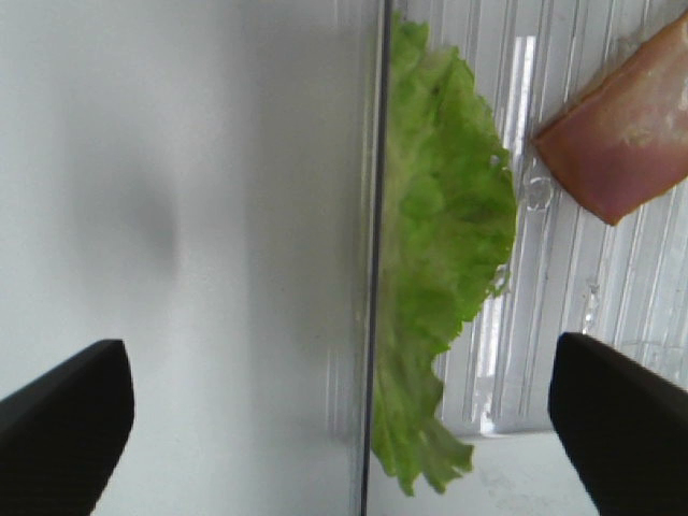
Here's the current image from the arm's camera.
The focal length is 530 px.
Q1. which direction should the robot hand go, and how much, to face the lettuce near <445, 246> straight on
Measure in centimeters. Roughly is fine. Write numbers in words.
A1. Right: three centimetres, then up: one centimetre.

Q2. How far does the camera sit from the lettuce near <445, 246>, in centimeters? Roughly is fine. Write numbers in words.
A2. Seventeen centimetres.

